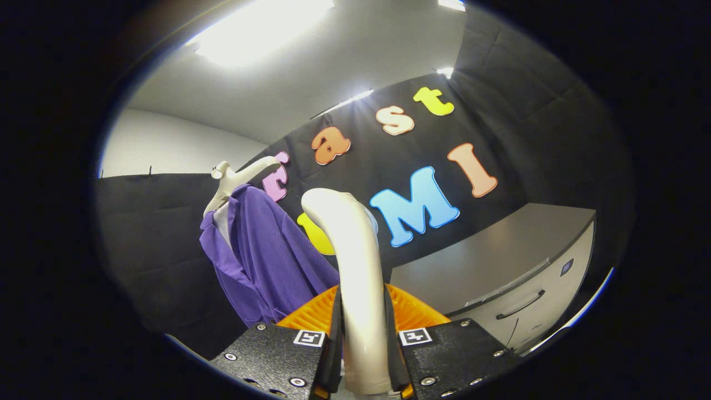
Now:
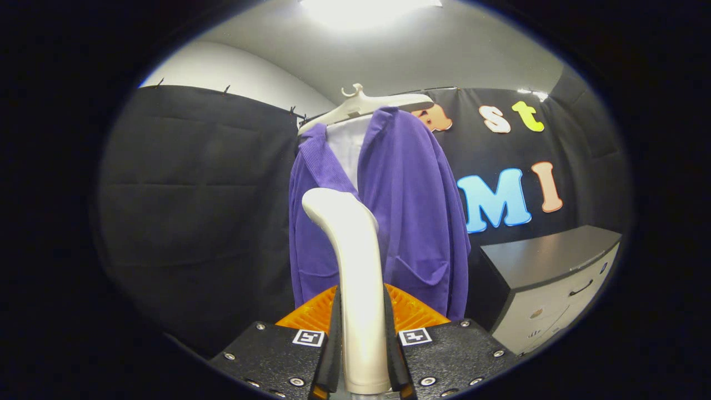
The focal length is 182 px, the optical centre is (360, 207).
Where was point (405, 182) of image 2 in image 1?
[259, 255]
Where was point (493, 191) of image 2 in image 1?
[408, 199]
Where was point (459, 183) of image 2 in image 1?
[371, 203]
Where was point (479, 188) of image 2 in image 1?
[393, 201]
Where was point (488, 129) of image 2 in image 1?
[388, 134]
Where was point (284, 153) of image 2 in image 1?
hidden
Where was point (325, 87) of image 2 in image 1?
[247, 130]
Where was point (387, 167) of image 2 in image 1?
[246, 245]
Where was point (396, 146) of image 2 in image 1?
[246, 226]
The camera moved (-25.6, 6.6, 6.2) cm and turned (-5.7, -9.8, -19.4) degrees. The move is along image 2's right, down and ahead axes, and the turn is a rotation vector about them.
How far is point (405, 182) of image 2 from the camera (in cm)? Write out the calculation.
Same point in image 1: (259, 255)
Lens distortion: too large to triangulate
Estimated depth ≈ 31.4 cm
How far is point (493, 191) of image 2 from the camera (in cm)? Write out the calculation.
Same point in image 1: (408, 199)
Lens distortion: too large to triangulate
Estimated depth ≈ 68.5 cm
